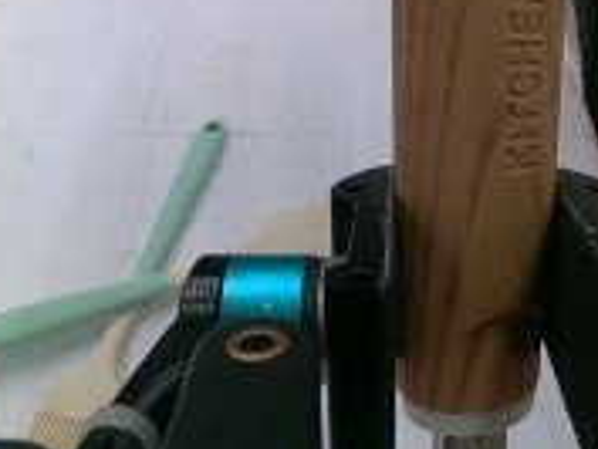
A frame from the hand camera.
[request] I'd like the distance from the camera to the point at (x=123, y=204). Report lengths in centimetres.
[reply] 38.3
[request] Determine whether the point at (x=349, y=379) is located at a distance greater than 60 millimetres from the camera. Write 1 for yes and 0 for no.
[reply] 1
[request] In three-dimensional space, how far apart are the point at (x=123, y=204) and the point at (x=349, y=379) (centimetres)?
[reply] 31.8
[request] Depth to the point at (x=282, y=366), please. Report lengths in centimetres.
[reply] 7.0
